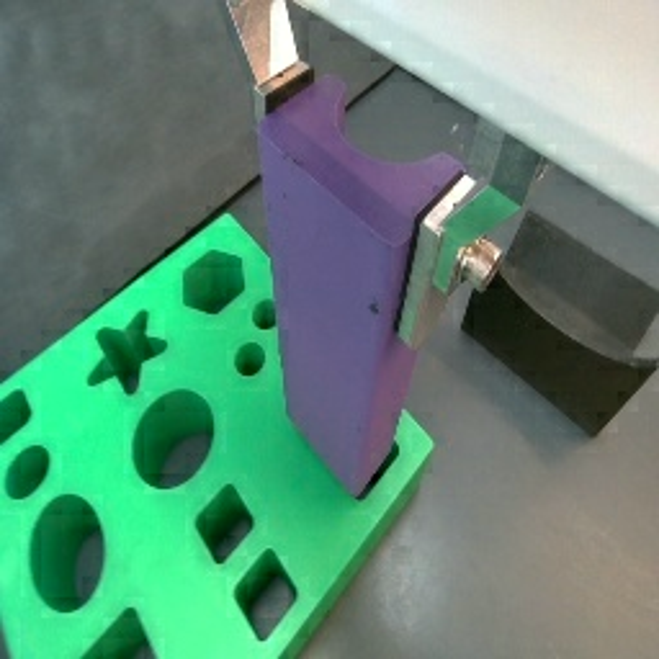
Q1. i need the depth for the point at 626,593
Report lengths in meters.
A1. 0.26

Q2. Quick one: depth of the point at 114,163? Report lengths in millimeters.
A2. 371

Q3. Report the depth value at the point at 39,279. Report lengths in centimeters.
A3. 34

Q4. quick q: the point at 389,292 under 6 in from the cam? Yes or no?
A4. Yes

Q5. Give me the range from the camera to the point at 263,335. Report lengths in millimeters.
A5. 292

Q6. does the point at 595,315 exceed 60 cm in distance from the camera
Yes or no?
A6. No

